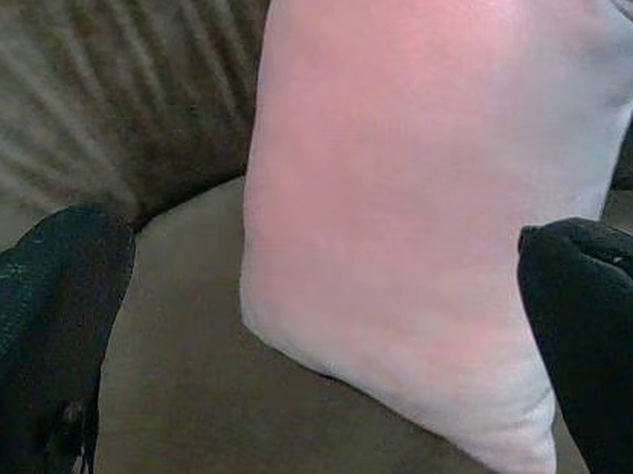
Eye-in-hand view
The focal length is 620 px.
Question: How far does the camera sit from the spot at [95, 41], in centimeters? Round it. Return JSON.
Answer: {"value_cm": 57}

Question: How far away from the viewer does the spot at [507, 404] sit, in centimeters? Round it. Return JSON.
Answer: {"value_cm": 41}

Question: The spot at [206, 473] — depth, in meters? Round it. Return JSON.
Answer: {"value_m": 0.49}

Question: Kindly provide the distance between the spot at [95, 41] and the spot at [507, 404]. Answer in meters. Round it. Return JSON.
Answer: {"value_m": 0.47}

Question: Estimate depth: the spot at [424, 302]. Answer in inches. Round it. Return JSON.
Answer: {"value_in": 16}

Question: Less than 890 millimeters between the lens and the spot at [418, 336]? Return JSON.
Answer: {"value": true}

